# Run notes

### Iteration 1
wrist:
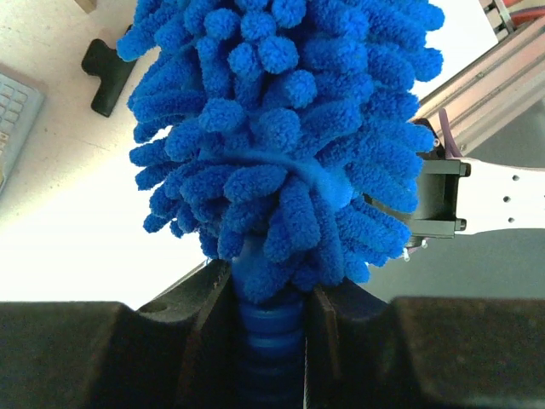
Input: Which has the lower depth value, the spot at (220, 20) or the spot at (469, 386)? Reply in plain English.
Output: The nearer one is the spot at (469, 386).
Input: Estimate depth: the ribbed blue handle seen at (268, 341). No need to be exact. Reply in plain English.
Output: 95mm, roughly.

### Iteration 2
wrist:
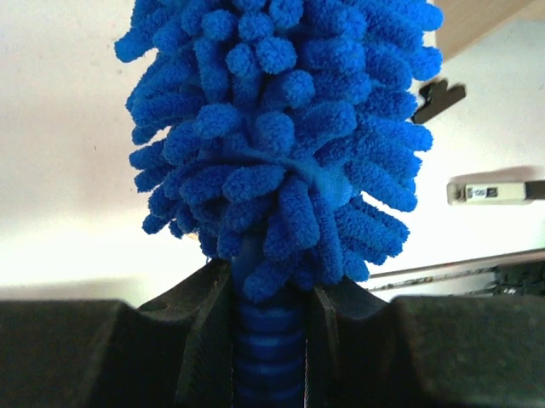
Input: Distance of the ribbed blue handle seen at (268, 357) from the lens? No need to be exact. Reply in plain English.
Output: The ribbed blue handle seen at (268, 357) sits about 100mm away.

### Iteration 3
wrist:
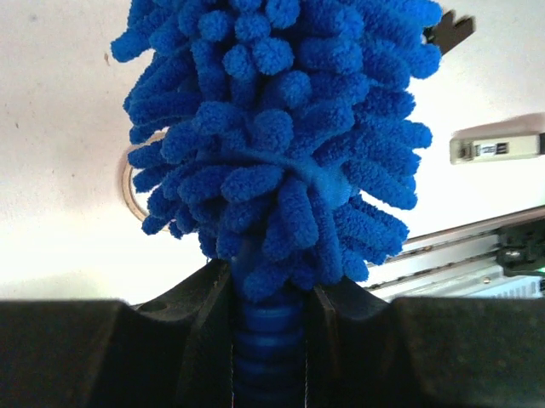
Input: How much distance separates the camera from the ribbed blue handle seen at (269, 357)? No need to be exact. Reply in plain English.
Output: 99mm.

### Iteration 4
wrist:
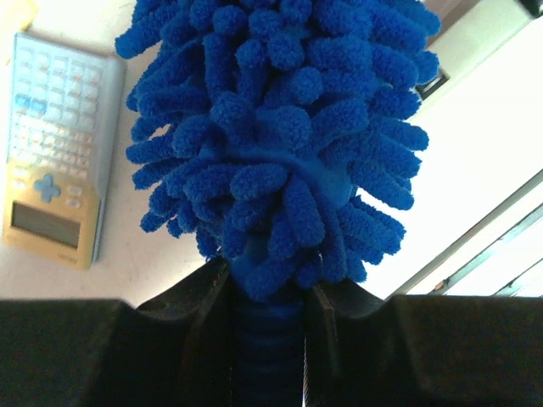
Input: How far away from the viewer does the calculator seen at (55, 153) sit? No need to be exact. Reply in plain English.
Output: About 239mm.
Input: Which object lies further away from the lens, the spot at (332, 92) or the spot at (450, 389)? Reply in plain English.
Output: The spot at (332, 92), I'd say.
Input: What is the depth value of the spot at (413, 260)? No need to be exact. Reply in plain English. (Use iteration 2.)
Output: Close to 458mm.
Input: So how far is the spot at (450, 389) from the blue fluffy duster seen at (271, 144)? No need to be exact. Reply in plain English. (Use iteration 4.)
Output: They're about 75mm apart.

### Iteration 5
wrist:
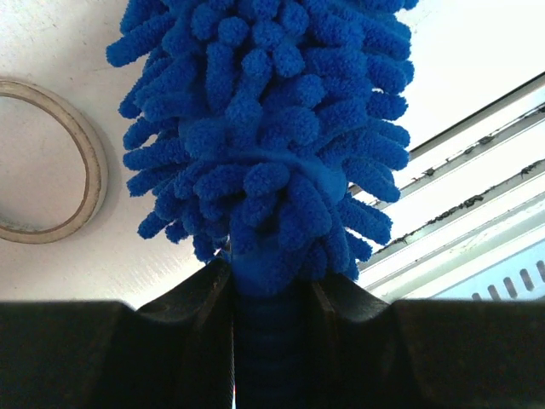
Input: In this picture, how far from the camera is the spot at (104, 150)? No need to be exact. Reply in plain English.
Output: Estimated at 189mm.
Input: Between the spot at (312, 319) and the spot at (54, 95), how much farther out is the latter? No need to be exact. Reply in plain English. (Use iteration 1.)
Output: About 263mm further away.

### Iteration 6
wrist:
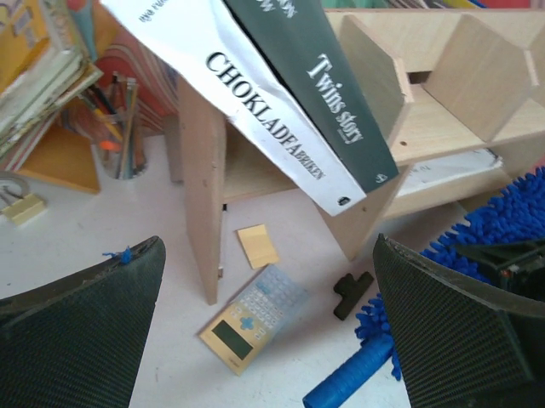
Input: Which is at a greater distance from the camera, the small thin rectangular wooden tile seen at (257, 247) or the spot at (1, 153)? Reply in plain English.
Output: The small thin rectangular wooden tile seen at (257, 247), by depth.
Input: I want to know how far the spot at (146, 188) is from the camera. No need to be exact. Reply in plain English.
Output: Depth: 634mm.
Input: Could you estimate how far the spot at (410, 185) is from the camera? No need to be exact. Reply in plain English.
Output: 542mm.
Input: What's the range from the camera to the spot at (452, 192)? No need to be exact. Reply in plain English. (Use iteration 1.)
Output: I'd say 278mm.
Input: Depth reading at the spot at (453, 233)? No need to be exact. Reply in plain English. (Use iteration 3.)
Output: Maybe 430mm.
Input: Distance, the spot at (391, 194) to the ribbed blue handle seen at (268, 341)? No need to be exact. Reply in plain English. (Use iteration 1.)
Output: About 55mm.
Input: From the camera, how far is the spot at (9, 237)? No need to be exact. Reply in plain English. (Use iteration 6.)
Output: The camera is 530mm from the spot at (9, 237).
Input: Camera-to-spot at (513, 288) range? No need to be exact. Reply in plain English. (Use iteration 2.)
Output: Close to 480mm.
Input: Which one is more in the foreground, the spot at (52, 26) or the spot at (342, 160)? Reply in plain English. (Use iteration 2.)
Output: That's the spot at (342, 160).
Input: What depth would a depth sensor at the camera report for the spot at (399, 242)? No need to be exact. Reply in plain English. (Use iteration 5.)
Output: 210mm or so.
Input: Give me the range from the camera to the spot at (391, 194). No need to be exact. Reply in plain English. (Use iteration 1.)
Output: It's roughly 98mm from the lens.
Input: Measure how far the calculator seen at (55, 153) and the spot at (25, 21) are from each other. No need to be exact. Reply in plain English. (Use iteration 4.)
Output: I get 95mm.
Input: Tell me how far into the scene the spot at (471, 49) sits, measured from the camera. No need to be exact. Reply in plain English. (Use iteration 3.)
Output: Estimated at 411mm.
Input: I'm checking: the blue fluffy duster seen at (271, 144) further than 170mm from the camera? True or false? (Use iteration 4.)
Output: false
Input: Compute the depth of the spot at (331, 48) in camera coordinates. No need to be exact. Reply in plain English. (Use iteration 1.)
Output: The camera is 82mm from the spot at (331, 48).
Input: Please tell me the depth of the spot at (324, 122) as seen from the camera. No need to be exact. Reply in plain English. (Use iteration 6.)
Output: Maybe 237mm.
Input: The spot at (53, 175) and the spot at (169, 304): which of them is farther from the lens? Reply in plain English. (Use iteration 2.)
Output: The spot at (53, 175) is further.
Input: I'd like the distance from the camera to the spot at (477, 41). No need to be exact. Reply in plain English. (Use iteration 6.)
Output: The spot at (477, 41) sits about 429mm away.
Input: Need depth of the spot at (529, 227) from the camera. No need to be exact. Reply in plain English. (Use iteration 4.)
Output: Its depth is about 214mm.
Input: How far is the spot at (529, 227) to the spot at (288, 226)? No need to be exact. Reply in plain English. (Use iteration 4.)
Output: Straight line: 201mm.
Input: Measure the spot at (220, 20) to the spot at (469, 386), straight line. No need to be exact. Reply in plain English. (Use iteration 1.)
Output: approx 87mm
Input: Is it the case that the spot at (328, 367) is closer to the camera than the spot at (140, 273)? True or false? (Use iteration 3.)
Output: true
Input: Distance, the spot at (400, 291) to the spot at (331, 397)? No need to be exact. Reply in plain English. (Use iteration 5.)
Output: About 163mm apart.
